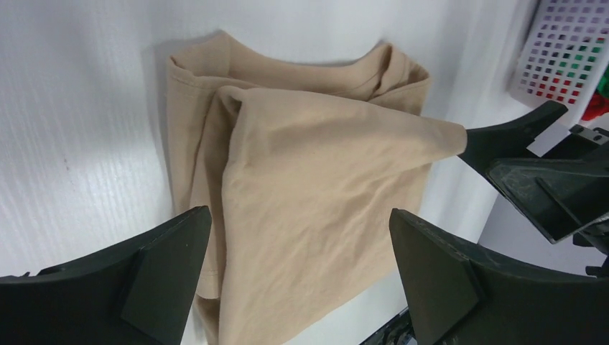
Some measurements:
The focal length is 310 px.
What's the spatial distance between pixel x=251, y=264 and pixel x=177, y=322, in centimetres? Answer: 10.8 cm
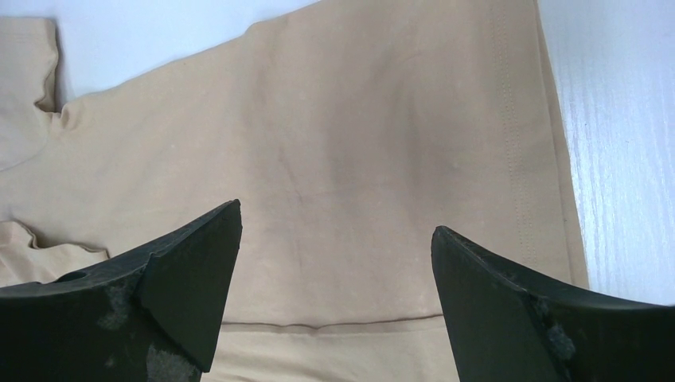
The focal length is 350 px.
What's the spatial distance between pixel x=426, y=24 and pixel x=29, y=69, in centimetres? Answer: 37.2 cm
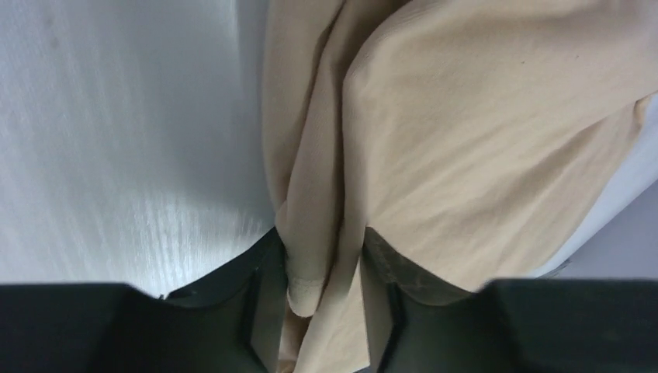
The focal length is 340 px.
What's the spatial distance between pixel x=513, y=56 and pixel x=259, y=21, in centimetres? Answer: 10.1 cm
